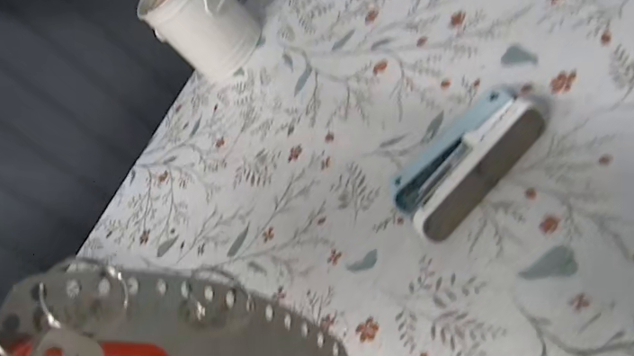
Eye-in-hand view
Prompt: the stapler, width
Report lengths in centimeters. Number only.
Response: 5

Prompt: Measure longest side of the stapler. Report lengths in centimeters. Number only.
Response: 10

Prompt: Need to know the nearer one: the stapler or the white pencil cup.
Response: stapler

